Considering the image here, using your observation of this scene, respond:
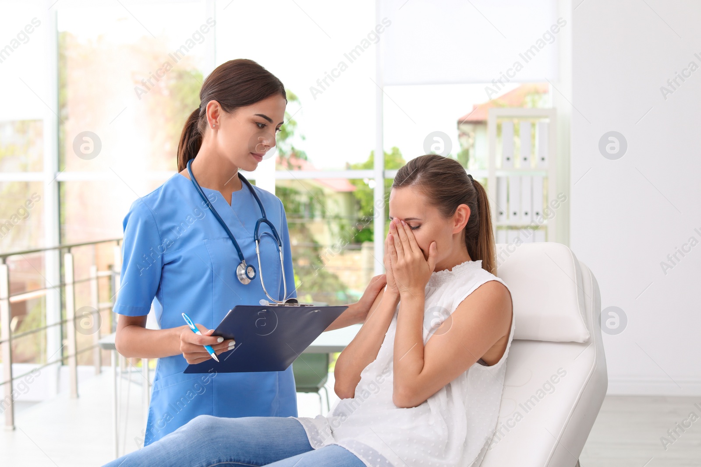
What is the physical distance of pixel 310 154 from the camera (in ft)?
13.0

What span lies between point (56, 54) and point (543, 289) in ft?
14.1

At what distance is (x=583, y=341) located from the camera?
122 cm

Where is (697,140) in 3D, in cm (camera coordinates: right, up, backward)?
(210, 56, -322)

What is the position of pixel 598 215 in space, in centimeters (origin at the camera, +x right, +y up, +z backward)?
(154, 11, -330)

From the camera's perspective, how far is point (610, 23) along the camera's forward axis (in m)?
3.26

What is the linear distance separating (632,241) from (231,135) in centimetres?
286

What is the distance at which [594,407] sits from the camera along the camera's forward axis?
1.18 m

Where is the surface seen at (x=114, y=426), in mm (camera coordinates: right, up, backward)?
(-1070, -874, -2408)

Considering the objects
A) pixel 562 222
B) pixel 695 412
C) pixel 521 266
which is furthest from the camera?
pixel 562 222

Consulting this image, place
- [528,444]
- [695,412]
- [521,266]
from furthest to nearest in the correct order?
[695,412], [521,266], [528,444]

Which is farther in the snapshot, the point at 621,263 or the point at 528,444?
the point at 621,263

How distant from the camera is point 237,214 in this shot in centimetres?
137

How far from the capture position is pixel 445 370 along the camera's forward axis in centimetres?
108

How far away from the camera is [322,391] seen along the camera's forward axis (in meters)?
3.51

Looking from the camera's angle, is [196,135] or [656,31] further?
[656,31]

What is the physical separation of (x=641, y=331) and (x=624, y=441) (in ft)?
2.99

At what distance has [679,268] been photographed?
10.6ft

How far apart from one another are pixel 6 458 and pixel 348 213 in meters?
2.50

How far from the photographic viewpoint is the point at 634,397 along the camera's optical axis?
3227mm

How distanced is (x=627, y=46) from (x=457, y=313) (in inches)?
114

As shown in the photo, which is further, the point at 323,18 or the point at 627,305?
the point at 323,18

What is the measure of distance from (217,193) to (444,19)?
293 centimetres
